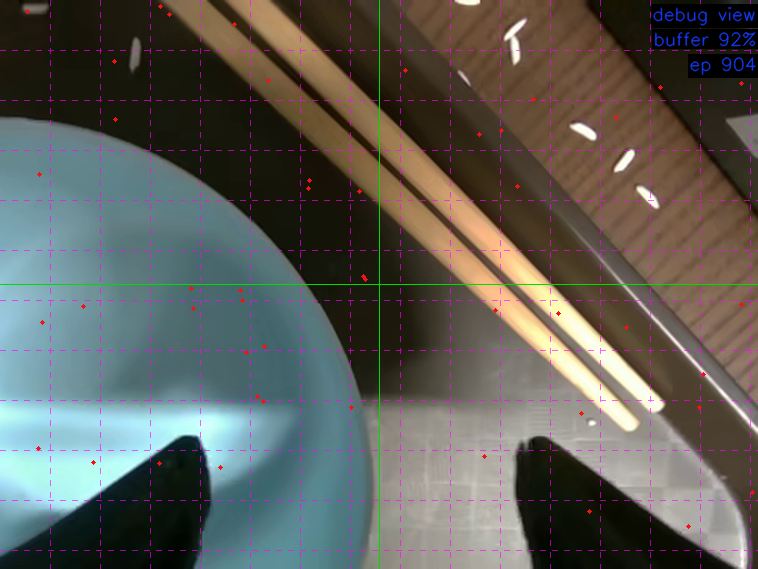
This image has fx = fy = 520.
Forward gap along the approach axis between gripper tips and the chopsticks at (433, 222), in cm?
Projected onto the approach axis, the distance from the fingertips to the chopsticks at (433, 222) comes to 4.6 centimetres.
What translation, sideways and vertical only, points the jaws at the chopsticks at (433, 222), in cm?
In the plane at right angles to the fingers, the tool must move to align with the chopsticks at (433, 222) by 1.9 centimetres right and 3.2 centimetres up.
